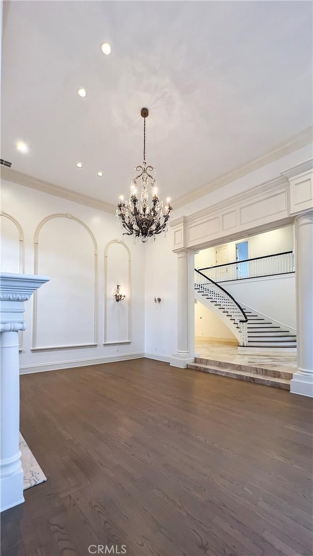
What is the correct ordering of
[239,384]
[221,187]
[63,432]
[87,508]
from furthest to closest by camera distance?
[221,187], [239,384], [63,432], [87,508]

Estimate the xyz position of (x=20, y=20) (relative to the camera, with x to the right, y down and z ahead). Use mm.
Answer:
(-1478, -2795, 2732)

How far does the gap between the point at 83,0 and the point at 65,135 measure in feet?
6.94

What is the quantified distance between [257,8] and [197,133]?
1.80 m

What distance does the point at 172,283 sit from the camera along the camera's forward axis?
7.09m

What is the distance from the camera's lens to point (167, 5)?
2.60m

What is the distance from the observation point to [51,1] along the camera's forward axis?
256 centimetres

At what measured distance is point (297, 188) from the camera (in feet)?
14.1

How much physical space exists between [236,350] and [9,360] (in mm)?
7499

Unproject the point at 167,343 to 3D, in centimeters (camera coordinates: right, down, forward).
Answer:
(31, 185, 707)

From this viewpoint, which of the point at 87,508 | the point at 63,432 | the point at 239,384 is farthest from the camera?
the point at 239,384

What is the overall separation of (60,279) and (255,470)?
5415mm

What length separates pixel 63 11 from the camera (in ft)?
8.70

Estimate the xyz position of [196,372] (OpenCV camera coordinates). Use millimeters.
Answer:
(919, 2182, 5805)

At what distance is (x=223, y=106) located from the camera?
3801 millimetres

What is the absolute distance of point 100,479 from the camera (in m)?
1.99

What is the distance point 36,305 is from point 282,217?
17.9 feet

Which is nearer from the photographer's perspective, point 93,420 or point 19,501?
point 19,501

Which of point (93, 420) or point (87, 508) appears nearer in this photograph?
point (87, 508)

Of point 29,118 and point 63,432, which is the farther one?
point 29,118

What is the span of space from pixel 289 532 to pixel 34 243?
20.1ft

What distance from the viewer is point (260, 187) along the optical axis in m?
4.91

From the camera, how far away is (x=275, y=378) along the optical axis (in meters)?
4.80
